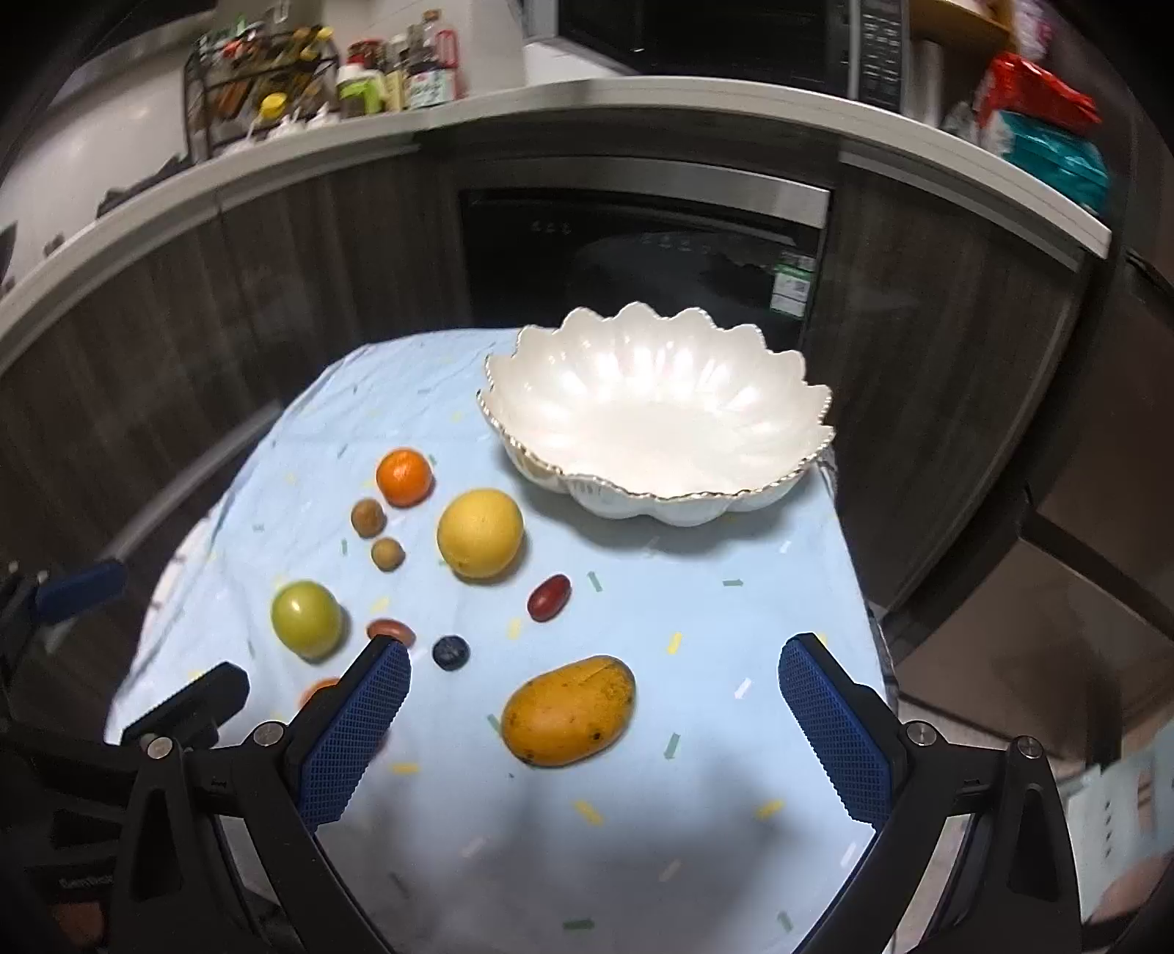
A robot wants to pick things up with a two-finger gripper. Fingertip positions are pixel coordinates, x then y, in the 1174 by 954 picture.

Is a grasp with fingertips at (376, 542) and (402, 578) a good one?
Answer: Yes

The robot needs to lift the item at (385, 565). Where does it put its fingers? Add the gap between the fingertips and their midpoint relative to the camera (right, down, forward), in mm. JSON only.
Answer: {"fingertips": [[353, 566], [429, 549]], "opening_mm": 61, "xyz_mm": [-144, 37, 297]}

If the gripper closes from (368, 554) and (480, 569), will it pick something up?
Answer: No

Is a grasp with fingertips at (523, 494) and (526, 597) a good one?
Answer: No

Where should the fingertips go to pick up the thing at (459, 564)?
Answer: [[427, 560], [540, 527]]

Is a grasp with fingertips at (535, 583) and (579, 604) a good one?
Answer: Yes

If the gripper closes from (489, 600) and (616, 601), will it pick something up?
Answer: No

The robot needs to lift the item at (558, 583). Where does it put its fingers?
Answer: [[528, 585], [575, 618]]

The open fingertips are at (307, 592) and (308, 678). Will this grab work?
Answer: Yes

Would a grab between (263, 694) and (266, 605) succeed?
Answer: No

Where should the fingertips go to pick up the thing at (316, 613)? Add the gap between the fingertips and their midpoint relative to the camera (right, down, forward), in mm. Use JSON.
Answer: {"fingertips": [[311, 685], [334, 578]], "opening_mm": 80, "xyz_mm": [-171, 77, 241]}

